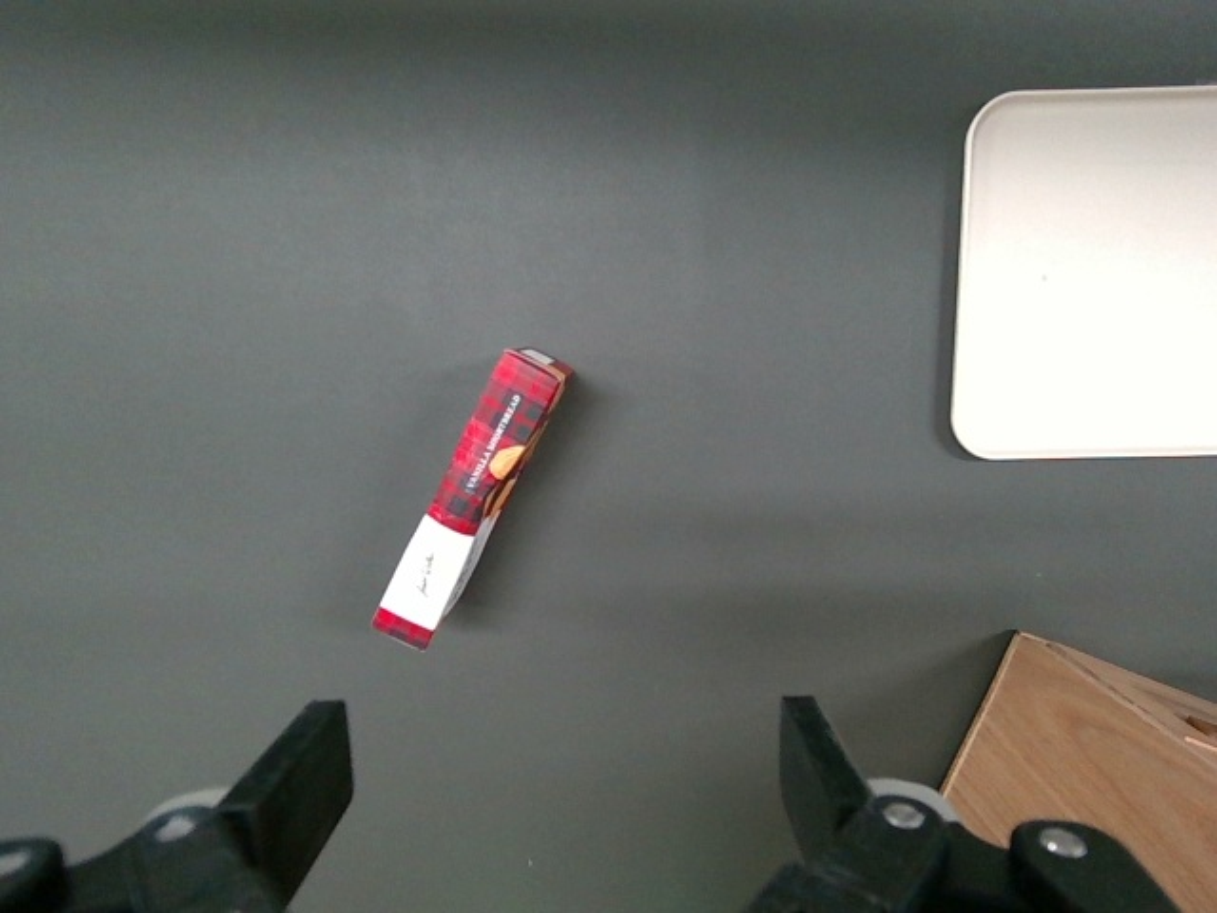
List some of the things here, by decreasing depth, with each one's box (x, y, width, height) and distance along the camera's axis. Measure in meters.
- white tray: [953, 86, 264, 372], 0.557 m
- wooden block: [943, 633, 274, 280], 0.498 m
- red and white box: [373, 348, 199, 303], 0.475 m

